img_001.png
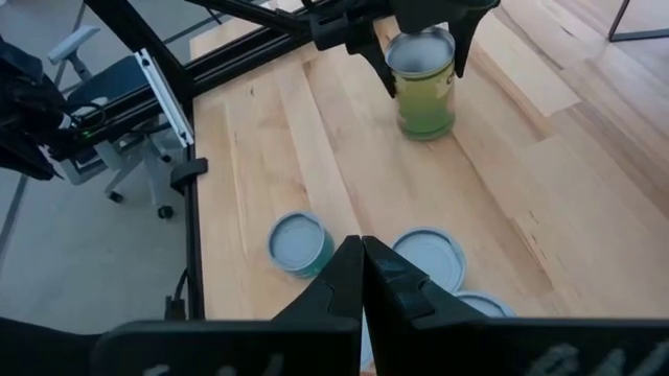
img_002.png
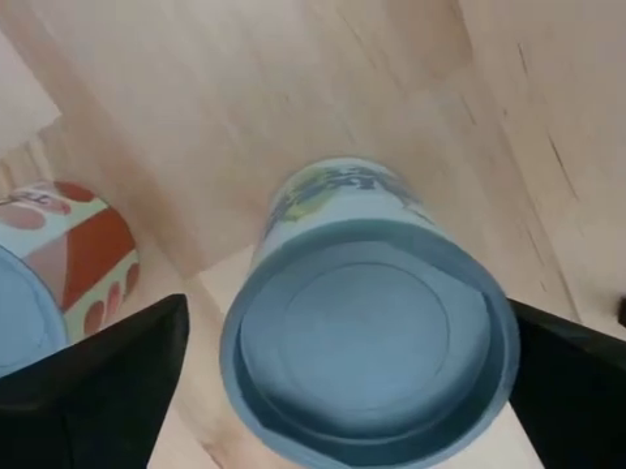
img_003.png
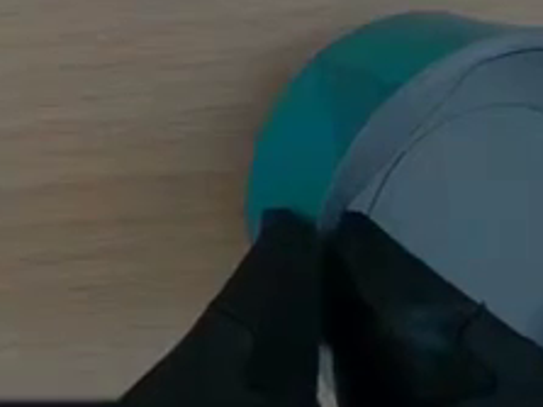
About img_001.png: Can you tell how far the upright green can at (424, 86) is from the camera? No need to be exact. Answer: 328 millimetres
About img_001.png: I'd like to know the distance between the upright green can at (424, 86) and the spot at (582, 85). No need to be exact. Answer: 193 millimetres
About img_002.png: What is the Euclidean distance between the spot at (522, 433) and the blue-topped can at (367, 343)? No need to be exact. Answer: 154 millimetres
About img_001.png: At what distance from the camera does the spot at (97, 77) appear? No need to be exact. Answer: 1596 millimetres
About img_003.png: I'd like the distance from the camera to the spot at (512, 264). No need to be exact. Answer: 133 millimetres
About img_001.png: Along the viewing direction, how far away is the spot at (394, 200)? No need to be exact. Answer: 372 millimetres
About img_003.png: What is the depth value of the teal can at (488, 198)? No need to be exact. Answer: 129 millimetres
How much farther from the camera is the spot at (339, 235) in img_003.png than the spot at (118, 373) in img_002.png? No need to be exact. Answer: 26 millimetres
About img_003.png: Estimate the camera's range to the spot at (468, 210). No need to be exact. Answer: 128 millimetres
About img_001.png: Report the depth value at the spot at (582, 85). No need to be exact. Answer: 370 millimetres
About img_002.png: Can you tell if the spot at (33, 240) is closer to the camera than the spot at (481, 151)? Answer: Yes
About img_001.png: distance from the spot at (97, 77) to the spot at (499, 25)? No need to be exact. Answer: 1792 millimetres
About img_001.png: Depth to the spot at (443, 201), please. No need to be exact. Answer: 354 millimetres
